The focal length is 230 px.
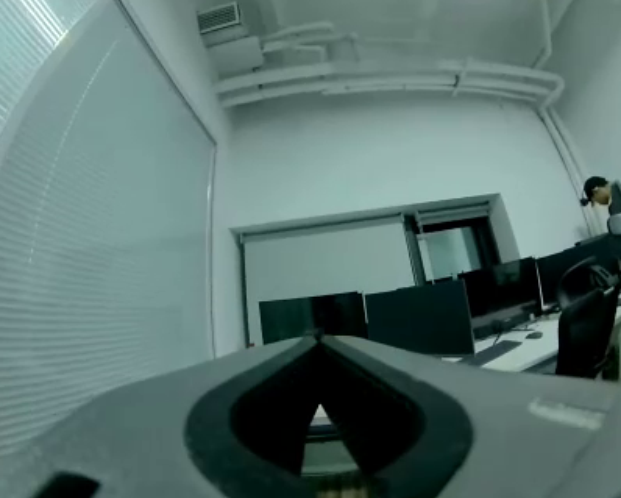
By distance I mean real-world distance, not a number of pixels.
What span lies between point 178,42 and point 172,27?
10.1 cm

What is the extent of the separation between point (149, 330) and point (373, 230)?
5.025 feet

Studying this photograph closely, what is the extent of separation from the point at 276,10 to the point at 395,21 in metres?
1.062

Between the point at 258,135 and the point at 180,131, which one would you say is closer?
the point at 180,131

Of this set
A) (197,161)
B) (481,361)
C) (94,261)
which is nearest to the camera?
(94,261)

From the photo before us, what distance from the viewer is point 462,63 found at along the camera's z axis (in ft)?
4.492

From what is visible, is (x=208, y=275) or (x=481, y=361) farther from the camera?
(x=208, y=275)

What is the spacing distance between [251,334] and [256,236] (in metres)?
0.737

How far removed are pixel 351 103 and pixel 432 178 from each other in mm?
988

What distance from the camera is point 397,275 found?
1663mm

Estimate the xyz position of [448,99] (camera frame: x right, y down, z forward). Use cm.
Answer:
(135.5, -143.5, 182.7)

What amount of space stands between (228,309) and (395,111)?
2109mm

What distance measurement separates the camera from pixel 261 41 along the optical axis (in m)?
1.433

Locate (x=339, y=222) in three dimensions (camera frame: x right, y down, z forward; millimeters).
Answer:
(221, -202, 1779)

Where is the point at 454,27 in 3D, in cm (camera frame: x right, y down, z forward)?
(137.9, -205.6, 144.5)

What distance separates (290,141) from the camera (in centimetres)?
181.3

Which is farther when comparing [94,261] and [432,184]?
[432,184]

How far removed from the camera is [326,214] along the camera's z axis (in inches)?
64.37

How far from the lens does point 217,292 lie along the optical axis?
1.405 meters

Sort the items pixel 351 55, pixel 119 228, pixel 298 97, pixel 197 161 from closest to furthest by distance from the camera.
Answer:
pixel 119 228 → pixel 197 161 → pixel 351 55 → pixel 298 97

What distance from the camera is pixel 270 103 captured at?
1.940 metres

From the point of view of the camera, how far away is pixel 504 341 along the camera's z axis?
1.145 metres

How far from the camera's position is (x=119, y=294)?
701 millimetres
